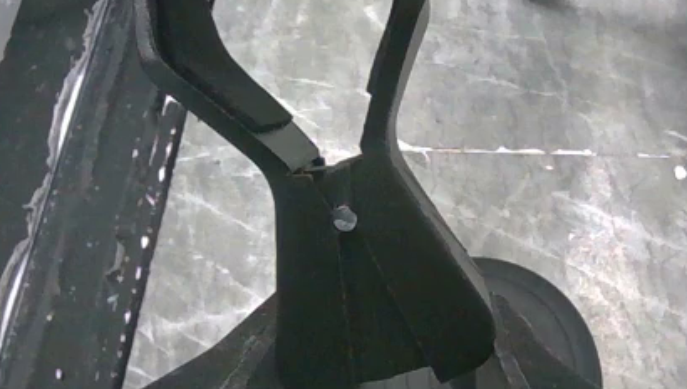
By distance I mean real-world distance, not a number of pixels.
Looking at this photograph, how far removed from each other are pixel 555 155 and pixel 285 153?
261 millimetres

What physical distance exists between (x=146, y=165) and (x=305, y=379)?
0.972 ft

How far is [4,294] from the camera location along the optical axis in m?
0.378

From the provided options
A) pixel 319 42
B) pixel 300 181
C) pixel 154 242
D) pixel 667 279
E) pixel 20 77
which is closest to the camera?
pixel 300 181

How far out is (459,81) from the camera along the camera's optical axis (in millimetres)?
375

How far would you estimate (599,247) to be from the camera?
0.324m

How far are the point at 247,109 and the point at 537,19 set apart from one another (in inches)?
12.04

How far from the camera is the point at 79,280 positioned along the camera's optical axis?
375 mm

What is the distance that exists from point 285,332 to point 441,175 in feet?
0.814

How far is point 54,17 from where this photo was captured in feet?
1.469

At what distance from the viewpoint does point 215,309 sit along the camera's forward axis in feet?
1.162

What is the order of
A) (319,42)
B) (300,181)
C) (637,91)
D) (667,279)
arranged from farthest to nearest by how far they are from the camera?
(319,42) > (637,91) > (667,279) > (300,181)

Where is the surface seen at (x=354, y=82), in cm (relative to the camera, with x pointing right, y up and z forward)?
(0.7, 5.9, 38.9)

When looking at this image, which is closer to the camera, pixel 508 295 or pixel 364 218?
pixel 364 218

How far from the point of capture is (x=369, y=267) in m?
0.115

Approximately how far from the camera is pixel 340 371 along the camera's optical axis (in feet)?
0.384

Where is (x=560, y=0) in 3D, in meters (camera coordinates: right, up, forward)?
(0.116, 0.103, 0.382)

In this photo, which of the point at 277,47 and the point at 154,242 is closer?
the point at 154,242

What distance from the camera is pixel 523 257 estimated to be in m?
0.330

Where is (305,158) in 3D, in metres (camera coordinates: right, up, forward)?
(-0.005, 0.005, 0.114)

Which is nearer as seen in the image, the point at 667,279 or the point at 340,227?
the point at 340,227

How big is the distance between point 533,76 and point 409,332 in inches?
10.92

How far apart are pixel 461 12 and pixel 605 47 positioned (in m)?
0.079
